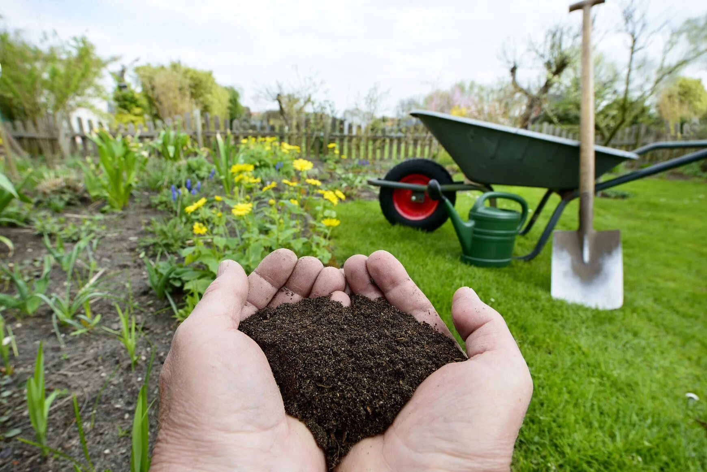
At its longest, the green wheelbarrow tub measures roughly eighty-four centimetres.
In camera coordinates, the green wheelbarrow tub has a depth of one hundred fifty-two centimetres.
